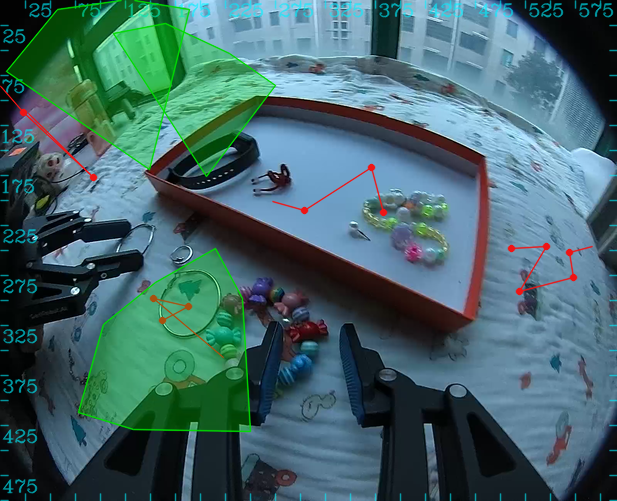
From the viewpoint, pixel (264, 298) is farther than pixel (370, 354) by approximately 52 mm.
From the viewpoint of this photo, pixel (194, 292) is 149 mm away.
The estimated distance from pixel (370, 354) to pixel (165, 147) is 368 mm.
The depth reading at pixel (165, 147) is 272 mm.
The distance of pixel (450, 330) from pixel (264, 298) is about 113 mm.
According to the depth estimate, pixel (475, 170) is 189 mm from the camera.
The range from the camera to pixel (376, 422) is 63 mm.
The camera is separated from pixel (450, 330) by 117 mm.
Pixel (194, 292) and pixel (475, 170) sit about 282 mm from each other.
